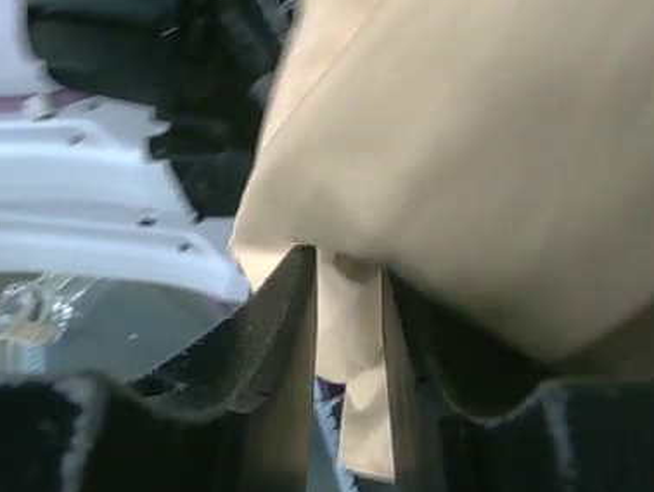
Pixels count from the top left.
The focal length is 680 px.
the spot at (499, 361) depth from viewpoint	8.4 centimeters
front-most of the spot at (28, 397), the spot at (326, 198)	the spot at (28, 397)
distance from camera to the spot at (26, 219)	38.3 centimeters
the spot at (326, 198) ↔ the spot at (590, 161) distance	5.1 centimeters
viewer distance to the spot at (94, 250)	40.0 centimeters
